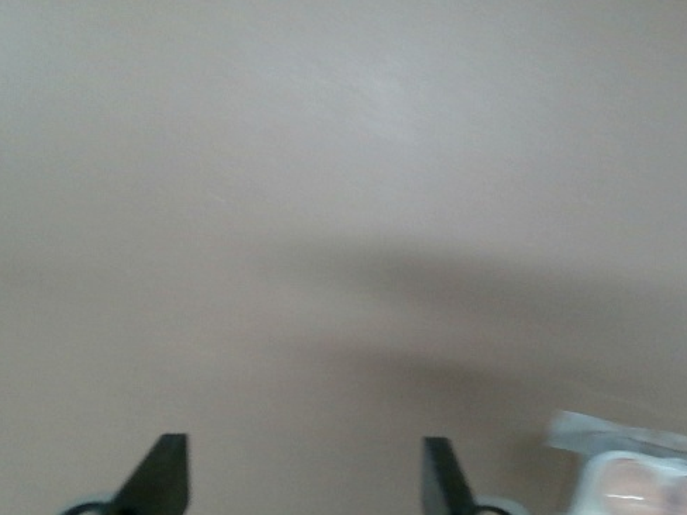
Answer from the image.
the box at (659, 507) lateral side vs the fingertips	right
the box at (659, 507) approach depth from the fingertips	0.21 meters
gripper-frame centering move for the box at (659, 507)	right by 0.24 meters and down by 0.14 meters
